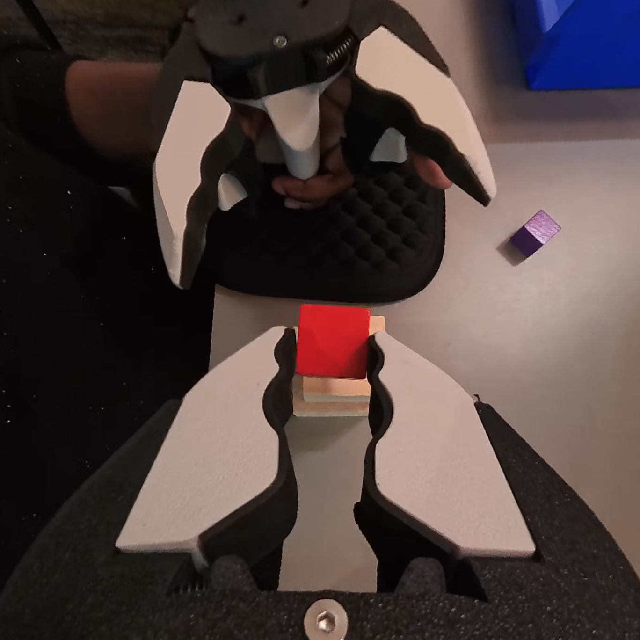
> Which of the spot at pixel (318, 214) and the spot at pixel (597, 562) is the camera farther from?
The spot at pixel (318, 214)
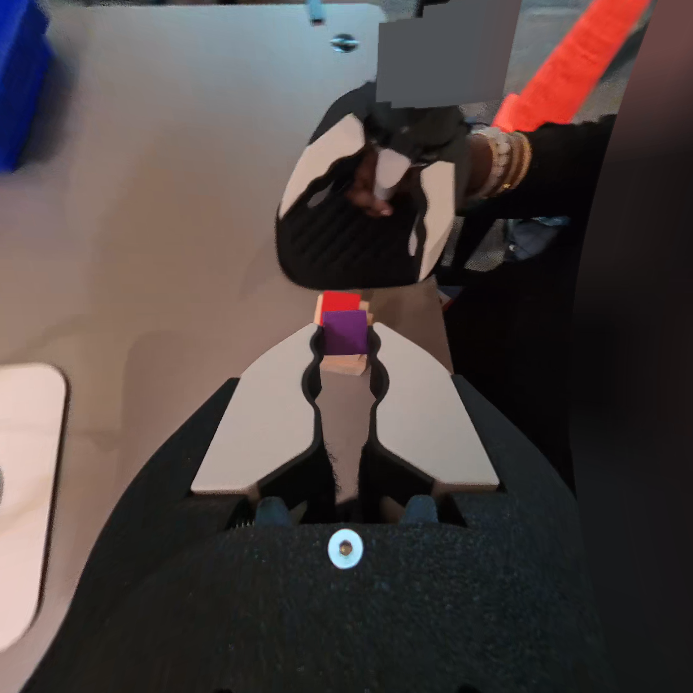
> Which of the spot at pixel (93, 443) and the spot at pixel (586, 84) is the camera farther from?
The spot at pixel (586, 84)
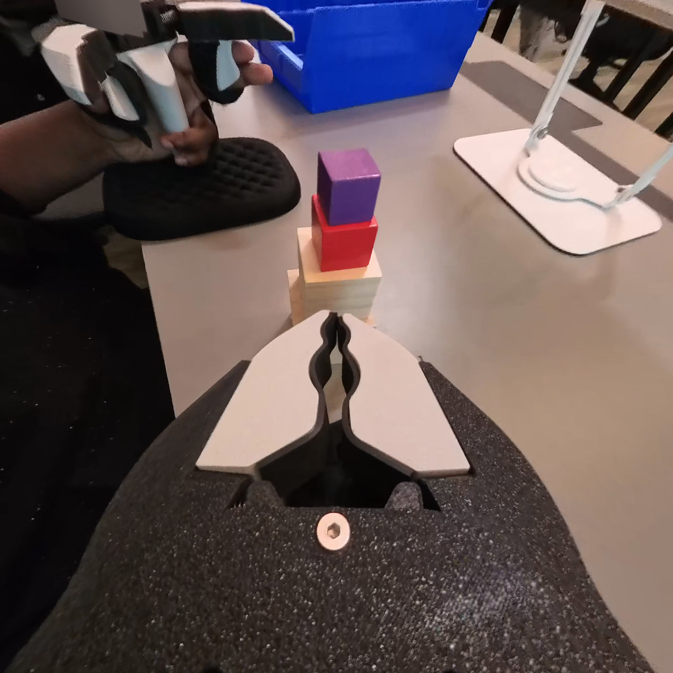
> Which of the spot at pixel (531, 474) and the spot at pixel (307, 54) is the camera farther from?
The spot at pixel (307, 54)
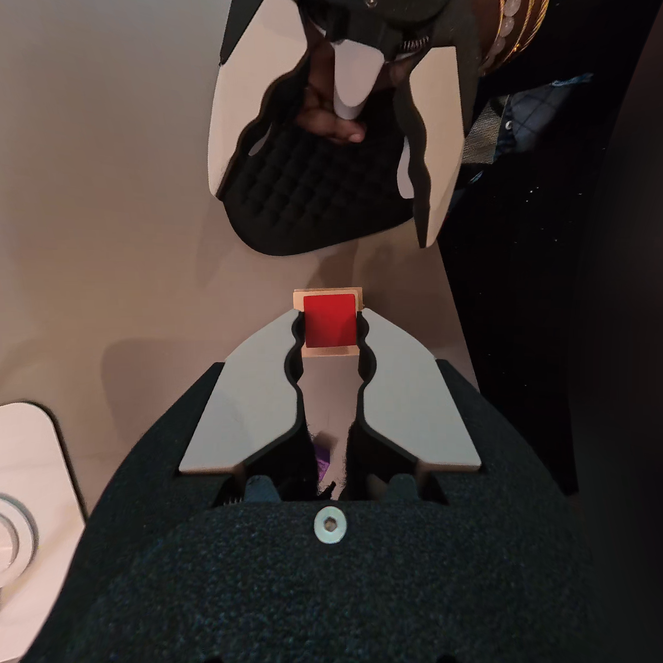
> Which of the spot at pixel (116, 499) and the spot at pixel (27, 580) is the camera farther from?
The spot at pixel (27, 580)
